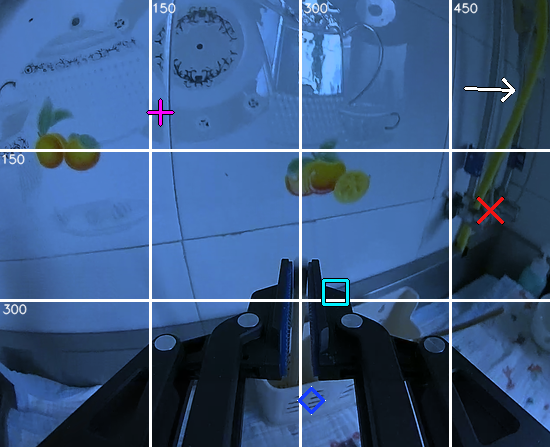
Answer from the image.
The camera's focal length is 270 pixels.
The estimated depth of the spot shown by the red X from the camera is 15.1 in.
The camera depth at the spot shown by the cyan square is 3.8 in.
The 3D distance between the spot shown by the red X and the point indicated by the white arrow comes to 9.6 in.
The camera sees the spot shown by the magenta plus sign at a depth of 7.0 in.
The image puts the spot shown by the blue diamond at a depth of 8.8 in.
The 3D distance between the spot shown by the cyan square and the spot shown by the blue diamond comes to 7.8 in.
